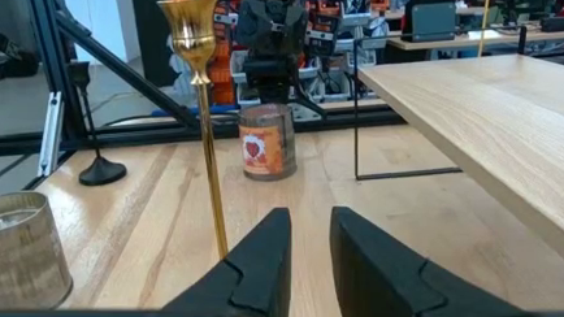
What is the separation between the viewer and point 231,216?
492mm

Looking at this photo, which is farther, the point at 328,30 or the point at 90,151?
the point at 90,151

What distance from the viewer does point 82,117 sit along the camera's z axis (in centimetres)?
74.5

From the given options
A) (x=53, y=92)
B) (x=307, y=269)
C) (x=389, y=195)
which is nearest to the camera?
(x=307, y=269)

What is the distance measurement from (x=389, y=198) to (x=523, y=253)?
0.511 ft

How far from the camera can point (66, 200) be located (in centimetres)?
56.3

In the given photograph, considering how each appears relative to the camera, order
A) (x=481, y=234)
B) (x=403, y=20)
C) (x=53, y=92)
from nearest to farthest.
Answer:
(x=481, y=234) → (x=53, y=92) → (x=403, y=20)

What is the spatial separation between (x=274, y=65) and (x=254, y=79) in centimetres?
4.4

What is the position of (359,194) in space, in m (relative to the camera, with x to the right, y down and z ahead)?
(0.095, 0.044, 0.524)

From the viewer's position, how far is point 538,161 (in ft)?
0.741

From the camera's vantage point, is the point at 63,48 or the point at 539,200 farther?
the point at 63,48

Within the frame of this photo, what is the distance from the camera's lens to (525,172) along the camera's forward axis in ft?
0.709

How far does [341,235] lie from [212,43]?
160mm

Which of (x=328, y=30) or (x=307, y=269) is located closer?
(x=307, y=269)

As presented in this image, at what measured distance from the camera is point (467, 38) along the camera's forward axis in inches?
88.60

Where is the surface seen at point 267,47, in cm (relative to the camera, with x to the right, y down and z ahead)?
(-2.1, -14.8, 55.8)

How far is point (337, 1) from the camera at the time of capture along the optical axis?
2.228 metres

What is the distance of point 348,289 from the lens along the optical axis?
0.089m

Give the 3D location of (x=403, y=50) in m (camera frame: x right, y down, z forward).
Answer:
(0.635, -0.570, 2.216)

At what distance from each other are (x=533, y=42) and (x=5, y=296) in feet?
8.269

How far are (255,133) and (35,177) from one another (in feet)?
1.218

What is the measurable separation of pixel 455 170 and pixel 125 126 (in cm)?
58.6

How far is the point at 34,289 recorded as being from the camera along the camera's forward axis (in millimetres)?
344
